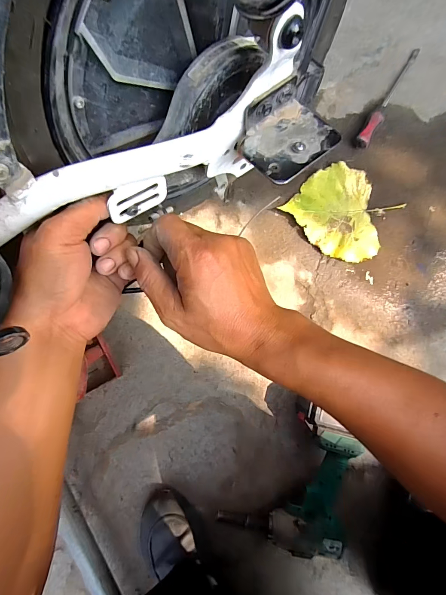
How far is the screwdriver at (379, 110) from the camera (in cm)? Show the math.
Edge pixels: (419, 49), (357, 148)
Physical size across the line of sight ≈ 24.3 cm
Size in pixels = √((419 − 357)² + (148 − 49)²) = 117 px
Focal length ≈ 320 px
Depth = focal length × physical size / size in pixels = 320 × 24.3 / 117 = 66.5 cm
